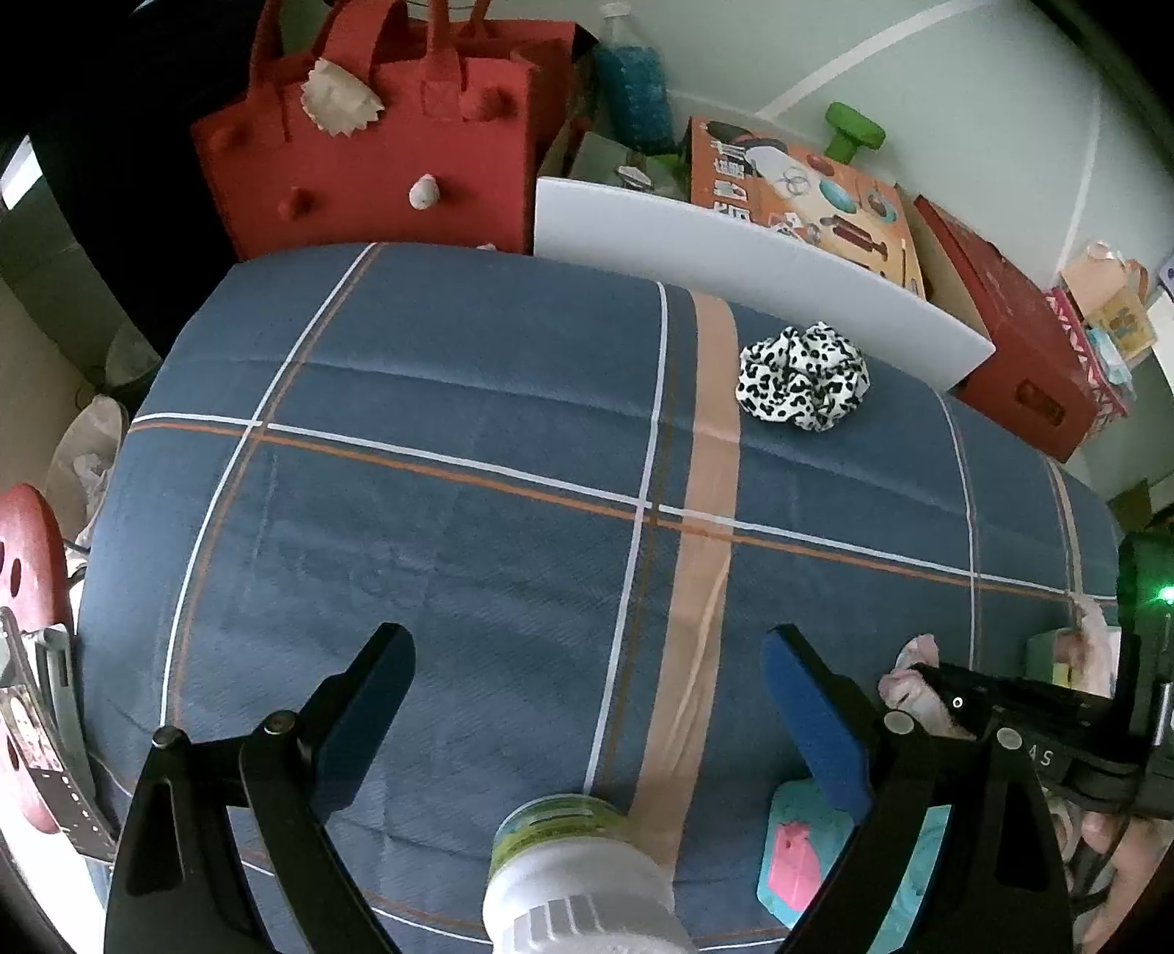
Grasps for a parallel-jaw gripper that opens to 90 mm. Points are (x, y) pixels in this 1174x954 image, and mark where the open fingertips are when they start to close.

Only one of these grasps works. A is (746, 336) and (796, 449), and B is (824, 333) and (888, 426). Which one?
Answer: A

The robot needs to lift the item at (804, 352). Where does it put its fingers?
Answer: [[766, 333], [833, 441]]

